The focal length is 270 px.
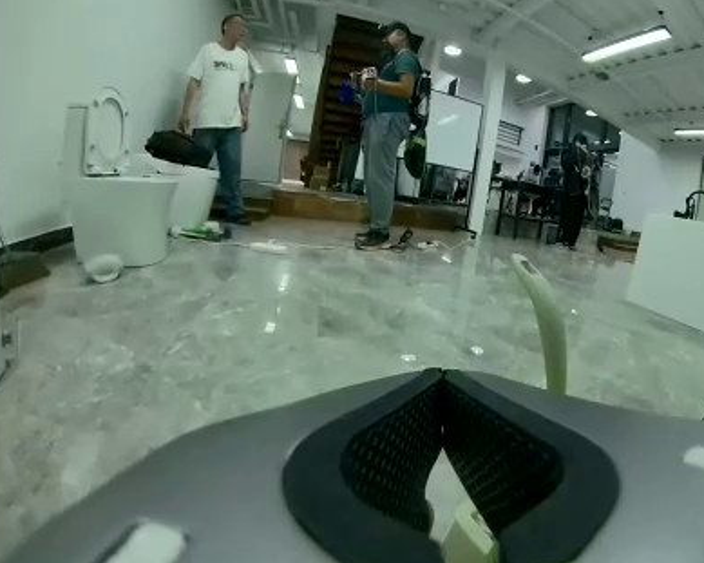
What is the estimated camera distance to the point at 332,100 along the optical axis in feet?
10.81

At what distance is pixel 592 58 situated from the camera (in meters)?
1.26

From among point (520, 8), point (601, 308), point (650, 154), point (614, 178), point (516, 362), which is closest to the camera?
point (516, 362)

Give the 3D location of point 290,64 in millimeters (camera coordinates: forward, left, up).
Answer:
(3486, 1125, 3124)

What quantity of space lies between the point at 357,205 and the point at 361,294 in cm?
177.9

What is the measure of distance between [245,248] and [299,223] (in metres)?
0.93

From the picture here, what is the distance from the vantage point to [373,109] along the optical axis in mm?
1534

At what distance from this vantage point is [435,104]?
2144 mm

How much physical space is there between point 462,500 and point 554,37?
325.8 cm

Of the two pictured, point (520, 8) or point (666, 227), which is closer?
point (666, 227)

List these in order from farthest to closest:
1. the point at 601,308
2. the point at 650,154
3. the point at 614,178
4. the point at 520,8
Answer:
the point at 614,178 → the point at 650,154 → the point at 520,8 → the point at 601,308

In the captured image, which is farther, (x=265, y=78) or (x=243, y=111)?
(x=265, y=78)

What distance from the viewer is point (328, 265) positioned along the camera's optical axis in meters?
1.42

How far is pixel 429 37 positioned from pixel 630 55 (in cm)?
212.7

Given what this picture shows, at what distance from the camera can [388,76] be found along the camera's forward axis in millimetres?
1457

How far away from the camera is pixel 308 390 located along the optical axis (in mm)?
608

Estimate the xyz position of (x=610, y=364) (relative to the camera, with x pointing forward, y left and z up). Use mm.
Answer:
(565, -732, -283)

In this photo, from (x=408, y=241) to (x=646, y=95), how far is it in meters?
3.36

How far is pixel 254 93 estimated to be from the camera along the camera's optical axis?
11.293ft

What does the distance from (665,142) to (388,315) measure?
15.772 feet

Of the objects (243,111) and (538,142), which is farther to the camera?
(538,142)

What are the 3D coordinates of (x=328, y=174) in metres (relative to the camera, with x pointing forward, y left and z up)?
(3.614, 0.362, 1.414)

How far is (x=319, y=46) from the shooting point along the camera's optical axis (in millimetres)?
3061
